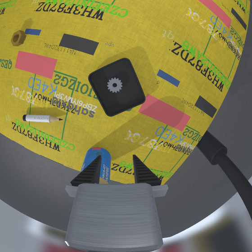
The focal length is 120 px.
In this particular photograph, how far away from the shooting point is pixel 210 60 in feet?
0.757

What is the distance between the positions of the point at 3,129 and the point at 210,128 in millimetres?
1526

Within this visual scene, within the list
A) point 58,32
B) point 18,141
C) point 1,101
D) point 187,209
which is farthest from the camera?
point 187,209

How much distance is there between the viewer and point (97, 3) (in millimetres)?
164

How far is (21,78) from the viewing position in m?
0.221

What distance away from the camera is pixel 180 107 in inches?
11.29

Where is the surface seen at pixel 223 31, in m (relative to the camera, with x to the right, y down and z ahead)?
(0.282, -0.272, 0.186)

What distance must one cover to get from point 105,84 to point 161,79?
0.128 meters

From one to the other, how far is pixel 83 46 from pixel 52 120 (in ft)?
0.625

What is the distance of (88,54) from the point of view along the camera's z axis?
22.1cm

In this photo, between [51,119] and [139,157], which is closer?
[51,119]

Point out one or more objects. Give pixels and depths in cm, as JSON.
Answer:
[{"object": "gear", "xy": [112, 87], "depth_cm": 24.4}, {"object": "marker", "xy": [40, 118], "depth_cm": 25.8}, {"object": "tray", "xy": [124, 95], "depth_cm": 26.4}, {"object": "nut", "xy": [20, 40], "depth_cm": 16.5}]

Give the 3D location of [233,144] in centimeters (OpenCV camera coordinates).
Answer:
(149.0, 25.3, 119.3)

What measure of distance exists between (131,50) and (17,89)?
32.3 cm

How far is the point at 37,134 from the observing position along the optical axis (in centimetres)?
29.6

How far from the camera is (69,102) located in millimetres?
265

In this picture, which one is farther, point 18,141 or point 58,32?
point 18,141

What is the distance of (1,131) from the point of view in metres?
0.282
